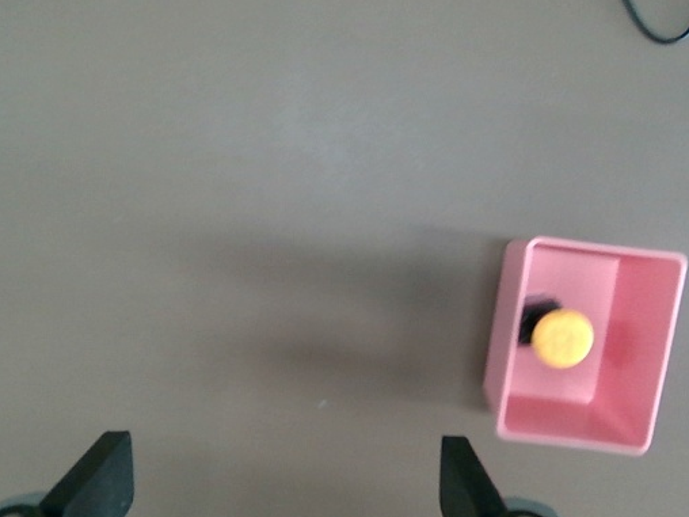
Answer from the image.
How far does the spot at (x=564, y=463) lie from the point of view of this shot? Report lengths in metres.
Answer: 0.455 metres
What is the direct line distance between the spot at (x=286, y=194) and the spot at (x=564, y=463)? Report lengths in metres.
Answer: 0.329 metres
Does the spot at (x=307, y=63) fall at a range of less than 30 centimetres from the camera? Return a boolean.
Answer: False
